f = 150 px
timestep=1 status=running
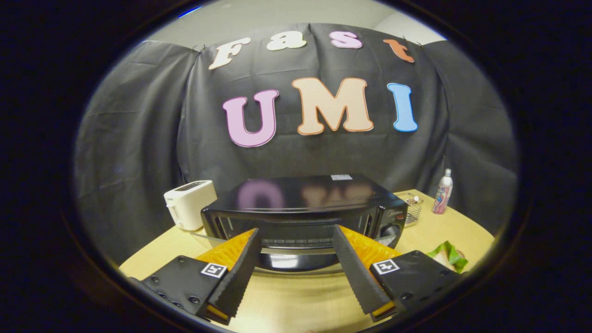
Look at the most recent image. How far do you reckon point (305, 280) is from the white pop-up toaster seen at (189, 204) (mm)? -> 425 mm
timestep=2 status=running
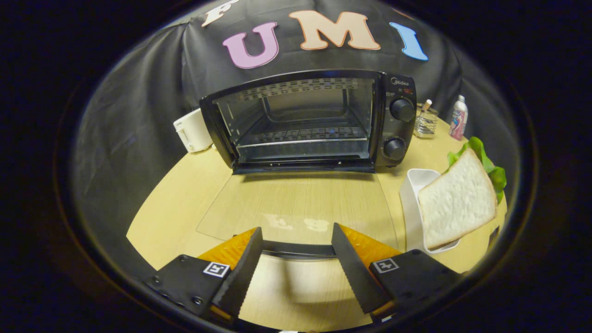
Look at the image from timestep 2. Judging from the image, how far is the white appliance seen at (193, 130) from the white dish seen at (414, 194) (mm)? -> 589 mm
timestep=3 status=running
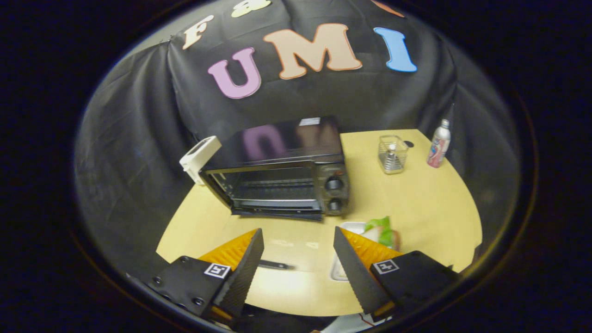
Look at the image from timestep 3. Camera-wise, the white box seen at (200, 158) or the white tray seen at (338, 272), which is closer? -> the white tray
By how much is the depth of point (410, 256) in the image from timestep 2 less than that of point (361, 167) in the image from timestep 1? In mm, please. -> 603 mm
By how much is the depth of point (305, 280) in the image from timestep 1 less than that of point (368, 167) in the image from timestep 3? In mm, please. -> 239 mm
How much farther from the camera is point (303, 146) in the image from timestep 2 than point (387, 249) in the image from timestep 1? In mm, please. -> 176 mm
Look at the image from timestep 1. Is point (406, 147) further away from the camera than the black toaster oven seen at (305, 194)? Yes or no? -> yes
